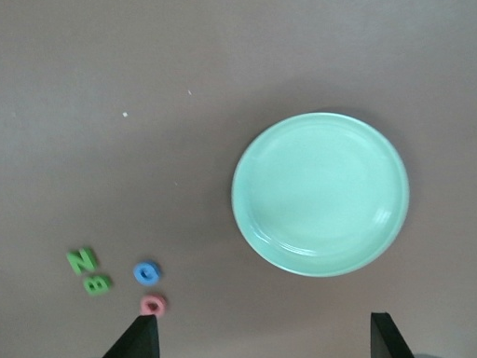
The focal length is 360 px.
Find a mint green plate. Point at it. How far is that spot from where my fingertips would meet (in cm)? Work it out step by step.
Where the fingertips would meet: at (264, 320), depth: about 16.4 cm
Mint green plate: at (320, 183), depth: about 42.6 cm
Forward = object depth - fingertip depth = 42.6 - 16.4 = 26.2 cm
Right of the fingertips: about 4.8 cm
Down from the fingertips: about -6.6 cm
Straight-line distance = sqrt(forward^2 + right^2 + down^2) = sqrt(26.2^2 + 4.8^2 + (-6.6)^2) = 27.4 cm
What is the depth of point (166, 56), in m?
0.39
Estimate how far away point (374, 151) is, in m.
0.41
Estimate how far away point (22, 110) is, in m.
0.42
